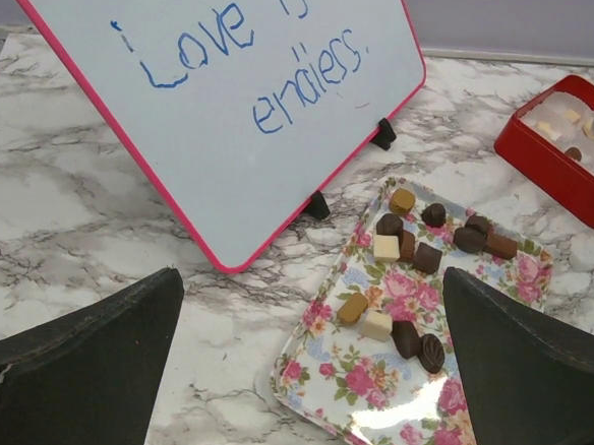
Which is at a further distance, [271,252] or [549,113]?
[549,113]

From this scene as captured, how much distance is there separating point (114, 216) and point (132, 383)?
15.15 inches

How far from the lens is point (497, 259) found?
1.590 ft

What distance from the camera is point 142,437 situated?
12.2 centimetres

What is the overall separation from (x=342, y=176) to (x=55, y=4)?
32.4 cm

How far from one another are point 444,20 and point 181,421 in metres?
0.67

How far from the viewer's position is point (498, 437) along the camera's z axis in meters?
0.10

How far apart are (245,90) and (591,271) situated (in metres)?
0.44

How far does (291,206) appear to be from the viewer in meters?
0.46

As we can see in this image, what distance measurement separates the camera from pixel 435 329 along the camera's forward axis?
42.8cm

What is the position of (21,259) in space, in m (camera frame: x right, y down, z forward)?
(-0.257, 0.035, 0.432)

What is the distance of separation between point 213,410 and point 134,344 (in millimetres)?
288

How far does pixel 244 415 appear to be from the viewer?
14.67 inches

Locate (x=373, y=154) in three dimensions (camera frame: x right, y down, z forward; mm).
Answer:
(99, -87, 559)

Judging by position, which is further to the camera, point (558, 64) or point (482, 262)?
point (558, 64)

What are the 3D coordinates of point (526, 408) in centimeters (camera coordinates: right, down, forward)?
(4.6, 3.8, 8.5)

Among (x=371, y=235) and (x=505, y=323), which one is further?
(x=371, y=235)

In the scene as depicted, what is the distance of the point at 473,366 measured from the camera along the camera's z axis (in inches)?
4.56

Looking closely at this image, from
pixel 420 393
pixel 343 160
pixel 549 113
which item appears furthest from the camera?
pixel 549 113

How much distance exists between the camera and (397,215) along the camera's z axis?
1.580 feet

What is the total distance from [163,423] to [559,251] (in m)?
0.47

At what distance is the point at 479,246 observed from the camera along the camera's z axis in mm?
472

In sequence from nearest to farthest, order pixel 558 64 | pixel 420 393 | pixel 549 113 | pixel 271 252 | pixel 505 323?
1. pixel 505 323
2. pixel 420 393
3. pixel 271 252
4. pixel 549 113
5. pixel 558 64
